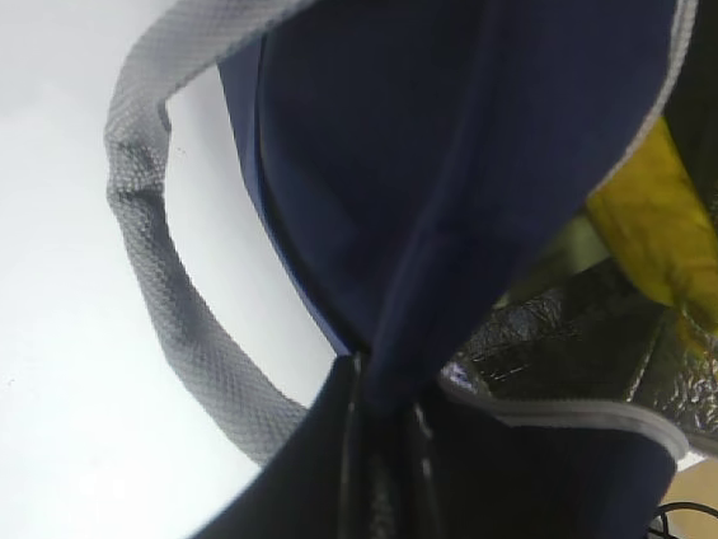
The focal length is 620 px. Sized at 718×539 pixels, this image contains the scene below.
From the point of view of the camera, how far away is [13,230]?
0.280 meters

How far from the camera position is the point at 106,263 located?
291 mm

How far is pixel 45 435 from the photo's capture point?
0.299 m

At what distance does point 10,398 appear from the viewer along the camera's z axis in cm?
29.3

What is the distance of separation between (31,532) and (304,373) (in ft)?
0.481

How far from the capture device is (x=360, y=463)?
8.5 cm

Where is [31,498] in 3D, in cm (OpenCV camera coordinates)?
(-15.4, 10.7, 30.4)

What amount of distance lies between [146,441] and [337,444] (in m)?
0.252

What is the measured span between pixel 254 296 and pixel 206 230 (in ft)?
0.130

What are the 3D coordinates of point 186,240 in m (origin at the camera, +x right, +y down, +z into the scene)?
(-0.081, -0.014, 0.295)

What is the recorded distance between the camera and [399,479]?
0.291 feet

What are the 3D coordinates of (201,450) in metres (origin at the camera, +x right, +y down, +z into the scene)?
(-0.078, 0.089, 0.317)

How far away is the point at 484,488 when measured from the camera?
3.00 inches

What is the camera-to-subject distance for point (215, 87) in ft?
0.935

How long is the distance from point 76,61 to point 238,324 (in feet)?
0.454

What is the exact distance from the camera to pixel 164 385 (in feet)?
1.007

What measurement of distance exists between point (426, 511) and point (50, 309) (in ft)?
0.861

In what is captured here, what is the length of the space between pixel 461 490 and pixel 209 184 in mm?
241
